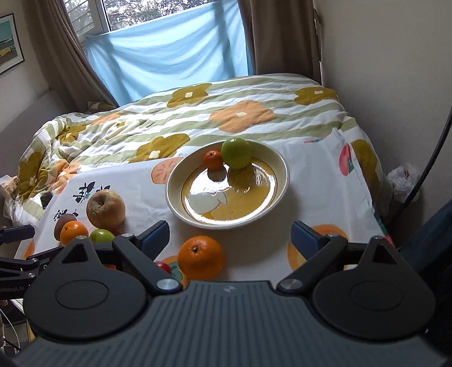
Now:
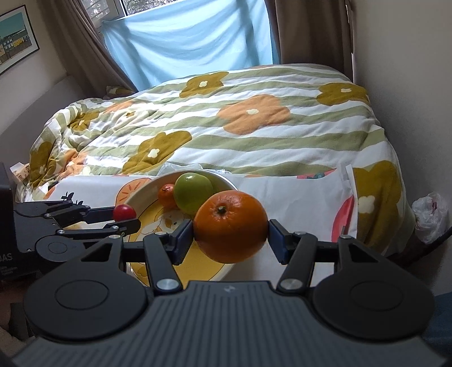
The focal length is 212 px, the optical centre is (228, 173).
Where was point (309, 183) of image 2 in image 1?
[314, 144]
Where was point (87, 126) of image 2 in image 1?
[75, 138]
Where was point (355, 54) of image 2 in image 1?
[323, 61]
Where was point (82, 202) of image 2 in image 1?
[109, 187]
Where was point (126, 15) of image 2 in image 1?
[110, 31]
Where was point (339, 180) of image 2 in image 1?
[336, 137]
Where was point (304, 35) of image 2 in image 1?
[277, 48]
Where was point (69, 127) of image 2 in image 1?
[57, 139]
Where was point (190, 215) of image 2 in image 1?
[234, 172]
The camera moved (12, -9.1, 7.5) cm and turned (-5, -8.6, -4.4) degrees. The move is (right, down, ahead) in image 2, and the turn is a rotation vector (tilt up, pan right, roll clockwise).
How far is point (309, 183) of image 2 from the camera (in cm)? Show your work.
Same point in image 1: (314, 144)
Lens distortion: too large to triangulate
Depth ≈ 28.8 cm
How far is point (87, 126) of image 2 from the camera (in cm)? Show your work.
Same point in image 1: (75, 138)
Lens distortion: too large to triangulate
Depth ≈ 110.6 cm
